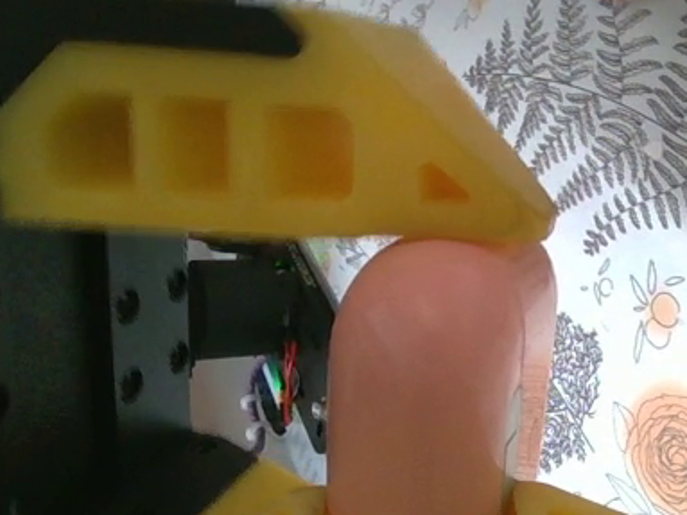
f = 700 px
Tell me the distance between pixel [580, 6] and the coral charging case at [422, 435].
0.20m
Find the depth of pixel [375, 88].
0.08m
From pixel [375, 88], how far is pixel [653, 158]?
0.16m
